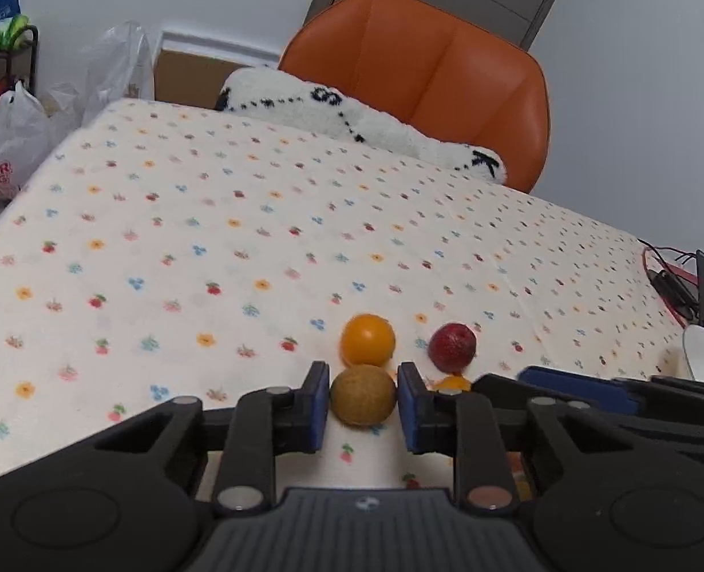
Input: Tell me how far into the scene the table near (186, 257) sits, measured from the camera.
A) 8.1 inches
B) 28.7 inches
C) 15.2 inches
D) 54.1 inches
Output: A
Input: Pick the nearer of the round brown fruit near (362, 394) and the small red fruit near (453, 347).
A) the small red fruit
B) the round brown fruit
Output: B
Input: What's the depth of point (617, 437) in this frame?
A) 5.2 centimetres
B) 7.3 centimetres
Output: B
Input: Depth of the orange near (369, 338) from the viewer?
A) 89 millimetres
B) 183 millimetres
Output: B
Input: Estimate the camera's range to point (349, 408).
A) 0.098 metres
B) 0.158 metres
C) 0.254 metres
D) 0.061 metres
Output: B
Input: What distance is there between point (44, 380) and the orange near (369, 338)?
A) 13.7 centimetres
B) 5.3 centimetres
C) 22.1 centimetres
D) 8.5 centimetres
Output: A
